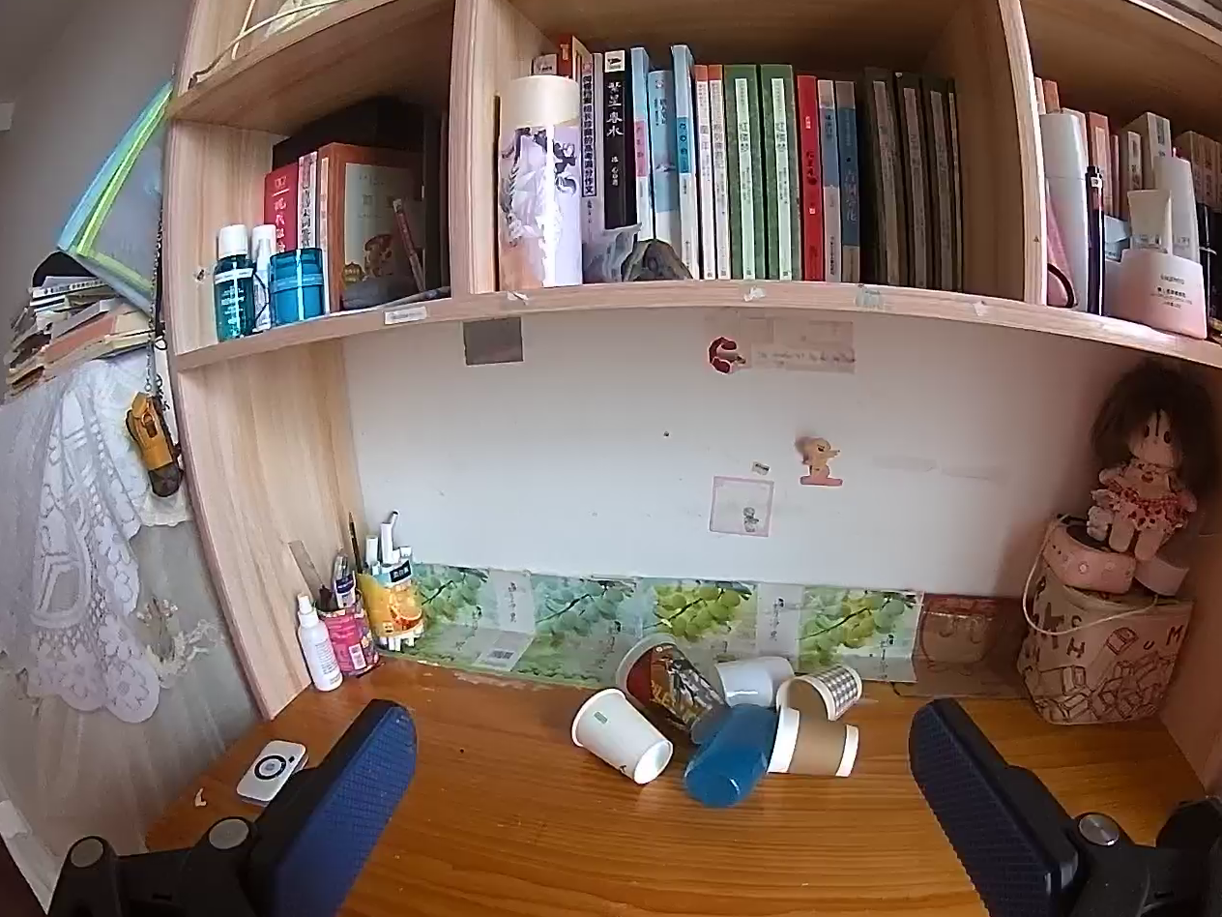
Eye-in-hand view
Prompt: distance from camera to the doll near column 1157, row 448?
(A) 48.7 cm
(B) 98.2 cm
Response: (A) 48.7 cm

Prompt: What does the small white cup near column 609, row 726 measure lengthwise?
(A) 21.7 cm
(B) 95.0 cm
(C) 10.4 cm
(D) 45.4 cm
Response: (C) 10.4 cm

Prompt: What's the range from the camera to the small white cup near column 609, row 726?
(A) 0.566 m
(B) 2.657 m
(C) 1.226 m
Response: (A) 0.566 m

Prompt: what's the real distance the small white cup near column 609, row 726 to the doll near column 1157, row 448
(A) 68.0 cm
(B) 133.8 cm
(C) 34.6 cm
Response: (A) 68.0 cm

